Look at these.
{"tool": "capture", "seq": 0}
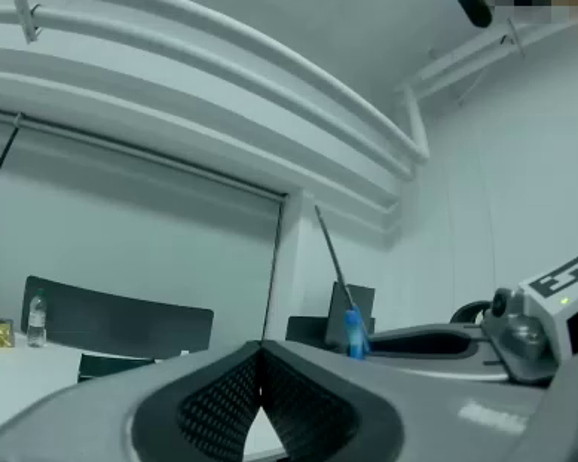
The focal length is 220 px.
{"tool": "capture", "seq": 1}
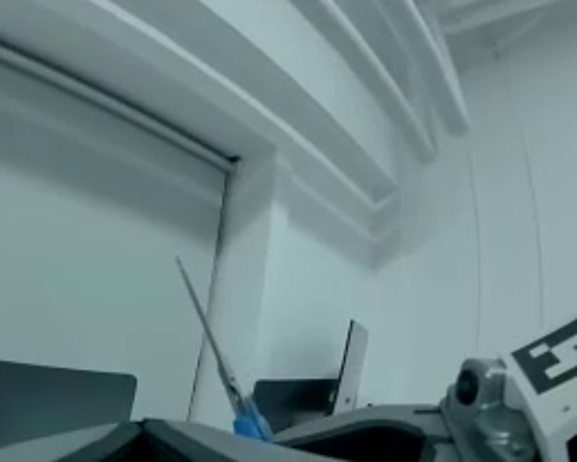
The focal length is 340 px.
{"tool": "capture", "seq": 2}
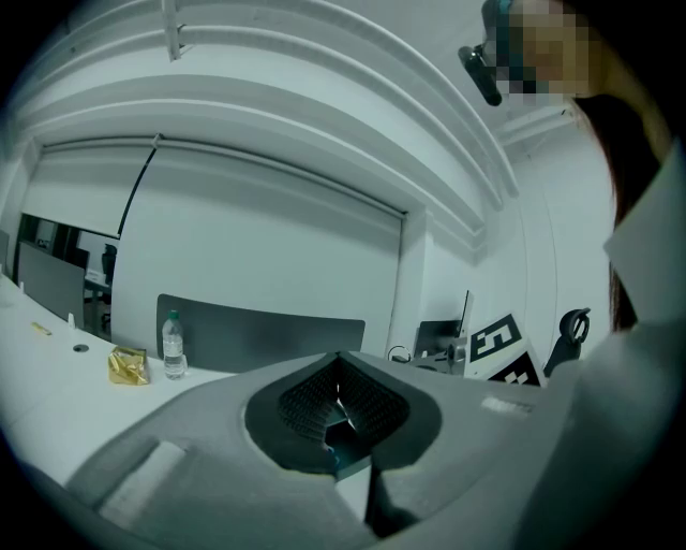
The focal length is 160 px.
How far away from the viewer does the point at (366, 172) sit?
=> Depth: 847 millimetres.
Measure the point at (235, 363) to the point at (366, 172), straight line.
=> My estimate is 1121 millimetres.
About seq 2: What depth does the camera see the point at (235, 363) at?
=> The point at (235, 363) sits about 486 millimetres away.
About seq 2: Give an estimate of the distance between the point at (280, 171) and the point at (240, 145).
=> They're about 279 millimetres apart.
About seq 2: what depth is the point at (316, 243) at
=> Estimated at 911 millimetres.
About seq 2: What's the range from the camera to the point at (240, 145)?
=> It's about 678 millimetres away.
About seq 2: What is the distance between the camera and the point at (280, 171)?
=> 823 millimetres.
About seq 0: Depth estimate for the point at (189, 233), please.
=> 1206 millimetres or so.
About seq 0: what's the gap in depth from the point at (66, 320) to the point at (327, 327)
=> Approximately 444 millimetres.
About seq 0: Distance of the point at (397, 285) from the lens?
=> 1806 millimetres, roughly.
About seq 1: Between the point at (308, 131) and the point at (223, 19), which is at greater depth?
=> It would be the point at (308, 131).
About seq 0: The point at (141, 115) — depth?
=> The point at (141, 115) sits about 944 millimetres away.
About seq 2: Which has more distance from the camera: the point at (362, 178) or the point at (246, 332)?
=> Looks like the point at (362, 178).
